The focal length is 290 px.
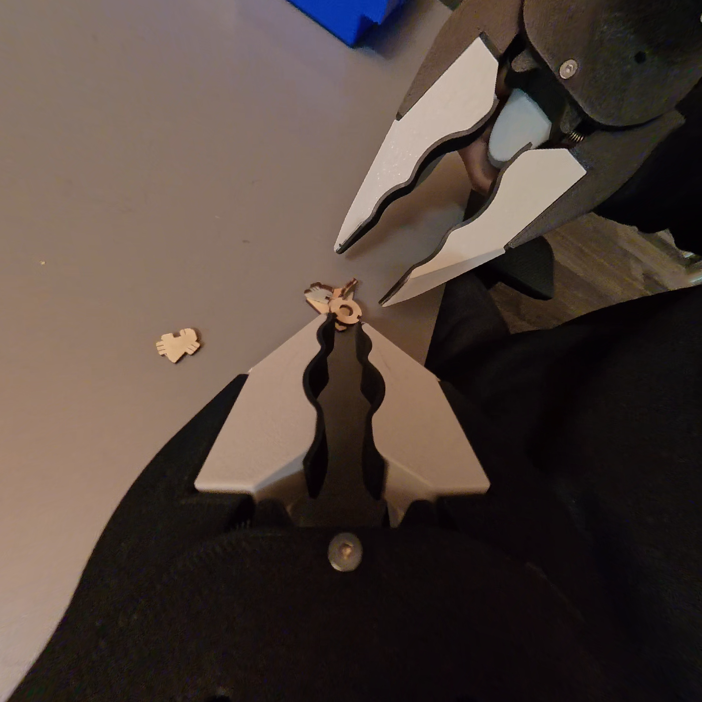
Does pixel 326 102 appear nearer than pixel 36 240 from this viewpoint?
No

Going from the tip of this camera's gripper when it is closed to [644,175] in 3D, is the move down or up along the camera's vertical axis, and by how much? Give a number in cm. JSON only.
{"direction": "up", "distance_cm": 10.0}

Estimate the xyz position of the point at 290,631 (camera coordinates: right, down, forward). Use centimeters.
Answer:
(-0.9, 4.0, 4.2)

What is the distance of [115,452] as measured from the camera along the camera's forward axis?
118mm

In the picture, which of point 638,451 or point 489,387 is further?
point 489,387

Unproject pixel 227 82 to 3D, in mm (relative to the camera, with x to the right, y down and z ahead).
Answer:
(-84, -184, 201)

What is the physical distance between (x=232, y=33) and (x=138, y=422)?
28.1 centimetres

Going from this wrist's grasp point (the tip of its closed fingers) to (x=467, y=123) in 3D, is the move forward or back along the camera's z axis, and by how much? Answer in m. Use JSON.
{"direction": "back", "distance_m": 0.026}

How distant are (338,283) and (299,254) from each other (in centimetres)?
2.8

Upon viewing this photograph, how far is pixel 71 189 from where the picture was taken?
14.4 cm

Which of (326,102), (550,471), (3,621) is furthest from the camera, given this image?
(326,102)

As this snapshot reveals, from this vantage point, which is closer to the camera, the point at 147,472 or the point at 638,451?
the point at 147,472

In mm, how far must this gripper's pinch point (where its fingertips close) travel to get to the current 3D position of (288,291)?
43

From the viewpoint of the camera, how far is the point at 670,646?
0.108m

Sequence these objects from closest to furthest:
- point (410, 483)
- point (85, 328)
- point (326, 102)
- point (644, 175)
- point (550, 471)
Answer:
point (410, 483) → point (85, 328) → point (550, 471) → point (644, 175) → point (326, 102)

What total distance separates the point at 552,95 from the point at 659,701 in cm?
17.7

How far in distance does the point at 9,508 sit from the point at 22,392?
0.041 meters

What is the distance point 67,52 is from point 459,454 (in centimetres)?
28.4

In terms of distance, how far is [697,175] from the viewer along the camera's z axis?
185mm

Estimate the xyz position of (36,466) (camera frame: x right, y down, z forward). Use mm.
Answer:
(-115, 42, 108)

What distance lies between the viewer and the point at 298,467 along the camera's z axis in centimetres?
6.8

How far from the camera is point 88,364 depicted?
124 mm

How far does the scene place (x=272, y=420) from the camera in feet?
0.262

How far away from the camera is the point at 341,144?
222mm

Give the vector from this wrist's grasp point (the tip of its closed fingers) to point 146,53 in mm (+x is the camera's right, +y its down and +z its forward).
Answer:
(-128, -172, 32)

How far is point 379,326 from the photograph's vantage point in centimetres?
18.2

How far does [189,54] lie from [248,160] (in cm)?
8.9
